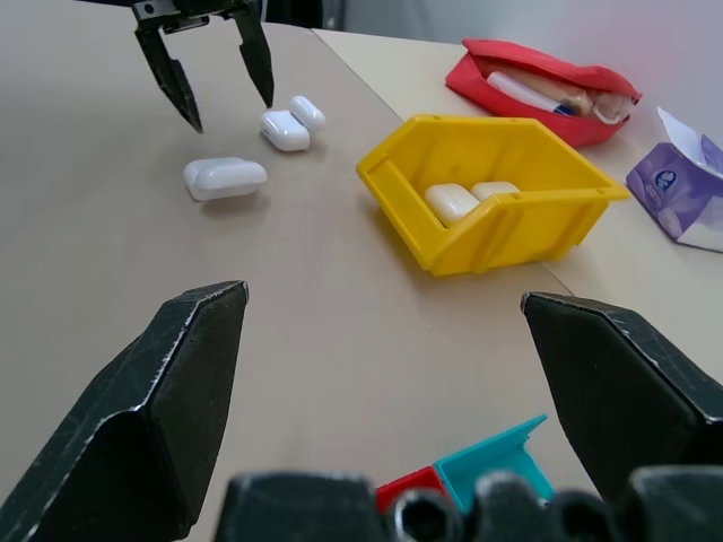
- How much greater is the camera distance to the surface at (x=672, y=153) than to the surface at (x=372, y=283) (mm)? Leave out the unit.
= 181
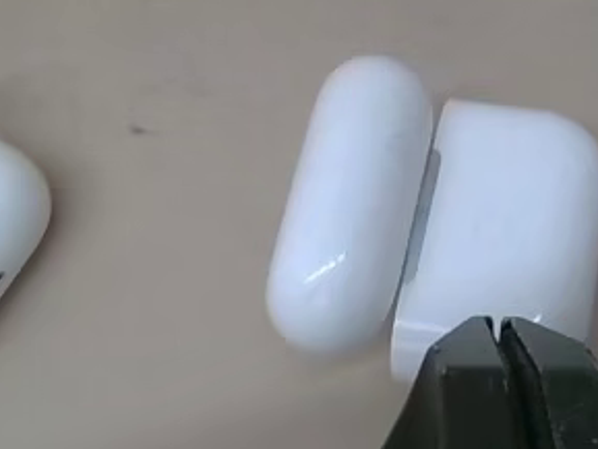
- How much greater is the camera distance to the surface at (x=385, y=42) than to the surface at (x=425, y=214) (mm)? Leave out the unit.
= 23
